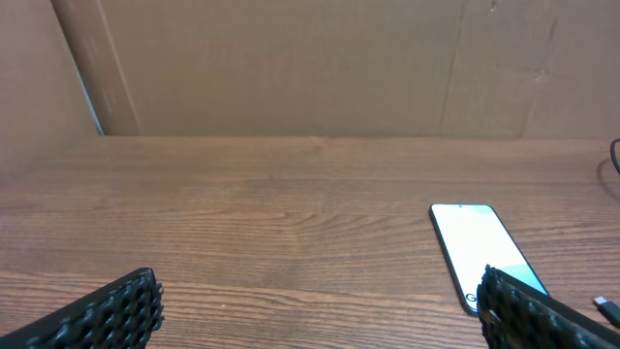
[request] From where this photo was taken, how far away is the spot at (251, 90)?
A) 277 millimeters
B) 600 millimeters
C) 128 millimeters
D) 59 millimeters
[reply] B)
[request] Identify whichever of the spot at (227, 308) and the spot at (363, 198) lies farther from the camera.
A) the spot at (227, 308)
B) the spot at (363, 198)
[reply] B)
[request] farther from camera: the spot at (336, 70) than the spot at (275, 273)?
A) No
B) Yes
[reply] B)
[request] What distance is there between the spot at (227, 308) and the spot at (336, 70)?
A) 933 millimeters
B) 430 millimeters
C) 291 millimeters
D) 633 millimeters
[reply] B)
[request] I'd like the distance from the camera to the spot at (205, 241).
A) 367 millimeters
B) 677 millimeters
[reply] A)
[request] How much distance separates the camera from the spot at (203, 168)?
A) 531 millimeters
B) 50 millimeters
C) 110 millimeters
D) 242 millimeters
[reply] A)
